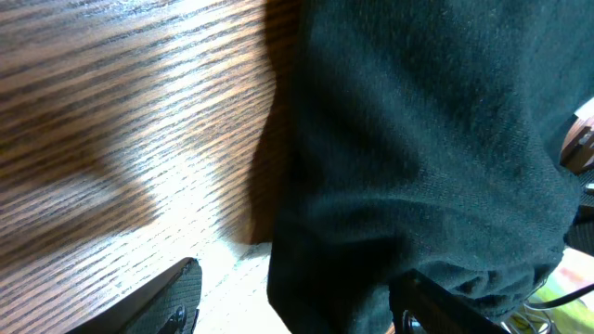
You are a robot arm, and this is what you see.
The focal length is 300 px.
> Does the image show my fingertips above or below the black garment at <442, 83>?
The fingertips appear below the black garment at <442, 83> in the image.
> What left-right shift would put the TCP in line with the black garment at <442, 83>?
For the black garment at <442, 83>: 5.1 centimetres right.
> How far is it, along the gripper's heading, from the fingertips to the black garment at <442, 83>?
Close to 3.7 centimetres.
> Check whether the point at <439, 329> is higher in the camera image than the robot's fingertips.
No.
